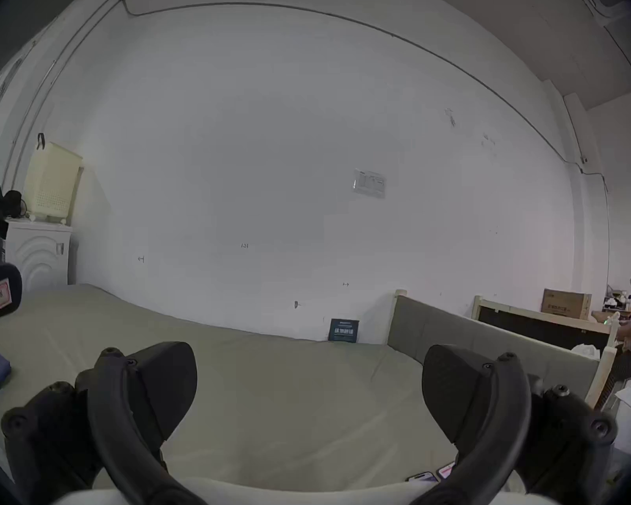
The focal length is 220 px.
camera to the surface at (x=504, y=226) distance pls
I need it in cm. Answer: Maybe 155.2 centimeters.
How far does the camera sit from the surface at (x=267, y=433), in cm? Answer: 43.7 centimeters.
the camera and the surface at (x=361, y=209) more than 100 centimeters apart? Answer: Yes.
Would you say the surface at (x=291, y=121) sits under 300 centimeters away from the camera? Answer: Yes.
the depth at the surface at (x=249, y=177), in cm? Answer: That's 119.2 centimeters.
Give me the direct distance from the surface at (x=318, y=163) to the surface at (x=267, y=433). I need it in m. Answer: About 1.292 meters, straight-line.
